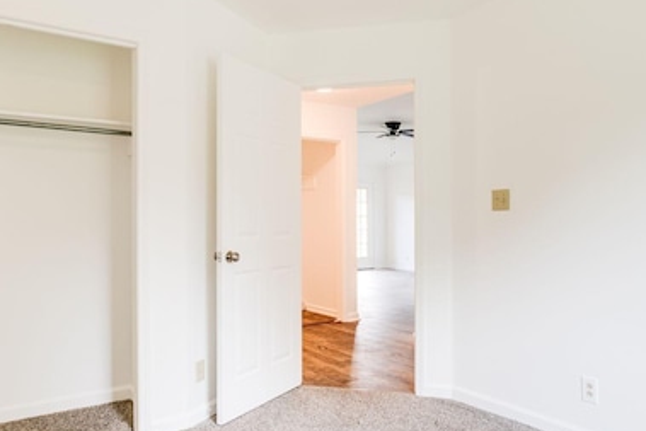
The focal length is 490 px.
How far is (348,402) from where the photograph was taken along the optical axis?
2.97 meters

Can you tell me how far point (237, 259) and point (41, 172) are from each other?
1.22 m

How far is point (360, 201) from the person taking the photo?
11.1m

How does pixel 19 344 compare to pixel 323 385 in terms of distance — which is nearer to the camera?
pixel 19 344

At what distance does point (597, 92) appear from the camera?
233 centimetres

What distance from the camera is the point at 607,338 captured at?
2.28 metres

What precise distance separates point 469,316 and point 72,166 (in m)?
2.51

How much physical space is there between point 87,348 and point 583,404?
276 cm

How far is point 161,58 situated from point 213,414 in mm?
1975

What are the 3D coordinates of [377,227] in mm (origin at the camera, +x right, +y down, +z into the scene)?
(1291, 284, 11395)

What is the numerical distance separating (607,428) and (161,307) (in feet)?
7.47

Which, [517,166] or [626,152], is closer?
[626,152]

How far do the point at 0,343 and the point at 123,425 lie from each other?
0.81m

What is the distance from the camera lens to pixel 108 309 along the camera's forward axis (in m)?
3.03

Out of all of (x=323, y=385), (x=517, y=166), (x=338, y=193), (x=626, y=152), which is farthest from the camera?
(x=338, y=193)

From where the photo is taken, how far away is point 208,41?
2833mm

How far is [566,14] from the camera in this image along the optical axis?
8.07ft

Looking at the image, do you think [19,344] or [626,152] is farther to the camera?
[19,344]

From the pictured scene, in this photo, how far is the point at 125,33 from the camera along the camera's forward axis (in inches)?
98.1

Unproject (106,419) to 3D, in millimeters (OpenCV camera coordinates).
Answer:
(-1193, 1134, 2750)

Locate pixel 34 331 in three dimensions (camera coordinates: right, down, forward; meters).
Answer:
(-1.63, 0.66, 2.83)

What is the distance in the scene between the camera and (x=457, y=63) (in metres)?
2.99

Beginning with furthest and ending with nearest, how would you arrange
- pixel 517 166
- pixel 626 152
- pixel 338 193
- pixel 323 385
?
pixel 338 193
pixel 323 385
pixel 517 166
pixel 626 152
